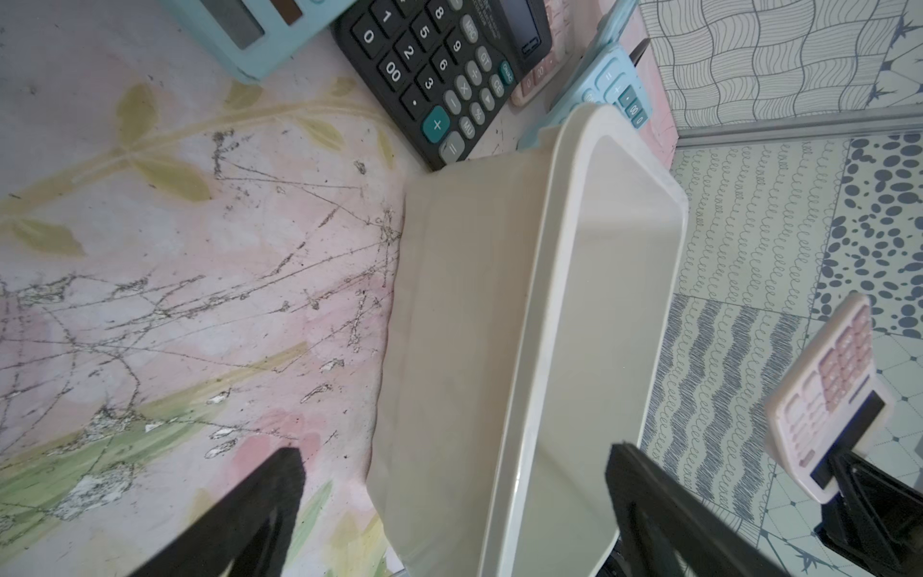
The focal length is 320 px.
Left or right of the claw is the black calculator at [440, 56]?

Left, no doubt.

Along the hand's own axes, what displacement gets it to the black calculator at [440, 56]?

Shift 1.0 cm left, 11.6 cm up and 20.1 cm forward.

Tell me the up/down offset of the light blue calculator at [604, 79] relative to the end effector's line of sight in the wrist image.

Looks like 10.8 cm up.

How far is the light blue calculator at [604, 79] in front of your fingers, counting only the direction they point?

About 26.4 cm along the axis.

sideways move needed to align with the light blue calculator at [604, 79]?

13.0 cm right, approximately.

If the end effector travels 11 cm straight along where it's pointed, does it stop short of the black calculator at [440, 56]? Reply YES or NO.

YES

